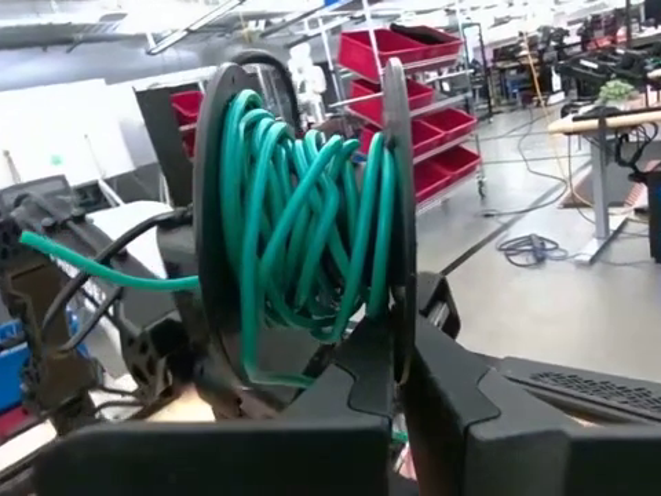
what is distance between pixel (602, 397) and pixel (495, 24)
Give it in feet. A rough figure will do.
18 feet
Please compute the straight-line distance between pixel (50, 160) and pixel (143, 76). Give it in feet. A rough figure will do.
5 feet
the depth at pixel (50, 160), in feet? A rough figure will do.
13 feet
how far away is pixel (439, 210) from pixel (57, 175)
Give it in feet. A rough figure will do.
10 feet
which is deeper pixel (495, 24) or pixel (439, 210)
pixel (495, 24)
